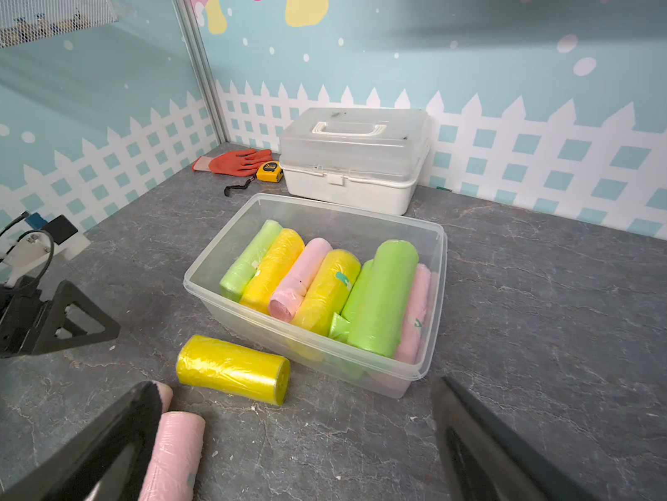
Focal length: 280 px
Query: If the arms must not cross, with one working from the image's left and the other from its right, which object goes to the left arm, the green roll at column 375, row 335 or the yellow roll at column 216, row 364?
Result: the yellow roll
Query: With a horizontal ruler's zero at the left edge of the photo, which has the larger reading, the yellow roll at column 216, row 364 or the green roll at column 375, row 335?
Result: the green roll
